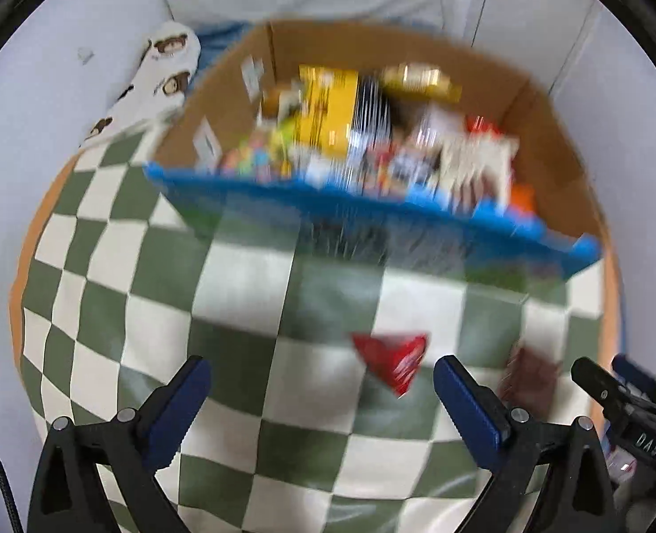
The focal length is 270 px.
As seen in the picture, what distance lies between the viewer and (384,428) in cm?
21.2

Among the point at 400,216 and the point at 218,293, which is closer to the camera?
the point at 400,216

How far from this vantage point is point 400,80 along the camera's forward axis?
22.8 cm

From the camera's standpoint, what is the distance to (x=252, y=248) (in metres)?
0.25

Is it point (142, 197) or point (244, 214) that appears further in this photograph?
point (142, 197)

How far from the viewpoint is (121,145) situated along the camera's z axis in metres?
0.29

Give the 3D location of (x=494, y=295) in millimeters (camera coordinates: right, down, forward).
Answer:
(173, 28, 246)

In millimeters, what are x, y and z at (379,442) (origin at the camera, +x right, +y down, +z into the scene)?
(48, 157, 208)

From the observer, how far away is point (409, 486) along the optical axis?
0.19 metres

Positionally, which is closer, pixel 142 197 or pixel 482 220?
pixel 482 220

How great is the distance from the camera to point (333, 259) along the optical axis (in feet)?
0.81

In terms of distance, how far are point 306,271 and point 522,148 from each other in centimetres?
28.0

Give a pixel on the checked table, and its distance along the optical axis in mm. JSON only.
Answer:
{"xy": [231, 447], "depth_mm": 205}

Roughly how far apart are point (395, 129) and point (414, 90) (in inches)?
1.99

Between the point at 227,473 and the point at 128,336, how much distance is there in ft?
0.58

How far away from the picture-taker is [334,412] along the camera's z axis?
0.715 ft

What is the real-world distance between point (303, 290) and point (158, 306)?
151 mm

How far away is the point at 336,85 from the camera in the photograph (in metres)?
0.25
